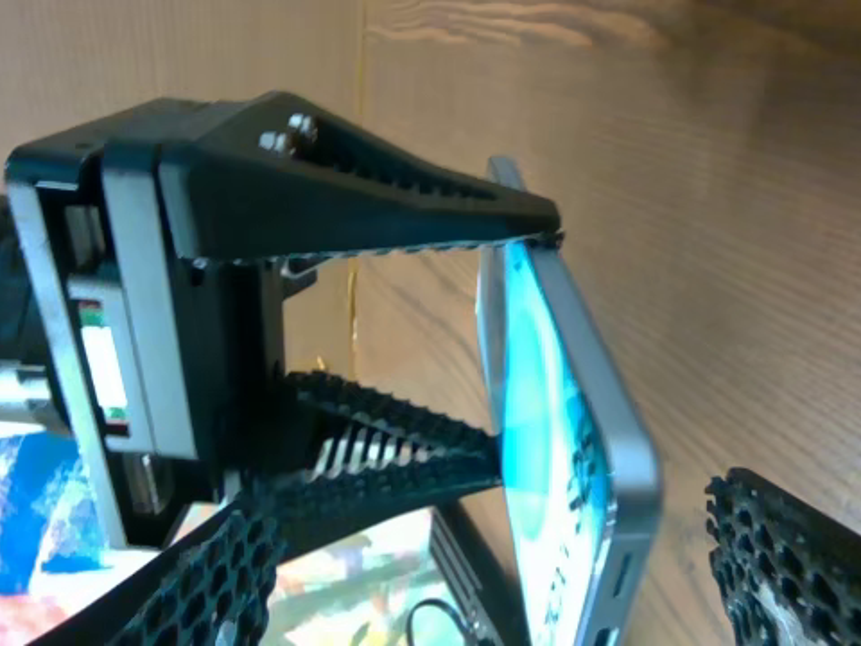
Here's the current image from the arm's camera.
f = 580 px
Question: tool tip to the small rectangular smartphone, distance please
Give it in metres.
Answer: 0.02 m

